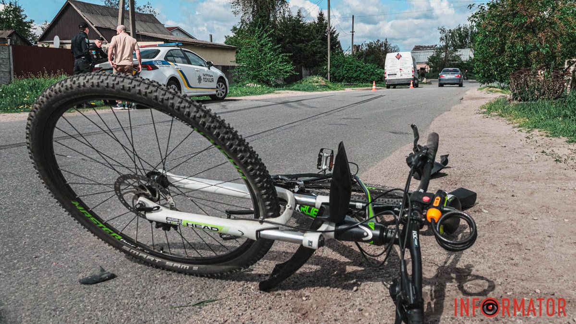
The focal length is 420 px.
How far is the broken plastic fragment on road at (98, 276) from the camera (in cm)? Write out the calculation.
Opposite edges: (80, 283), (114, 273)
Real size ≈ 19.7 cm
Size in the image = √((114 - 80)² + (283 - 273)²) = 35 px
Depth = focal length × real size / size in the image = 420 × 19.7 / 35 = 236.4 cm
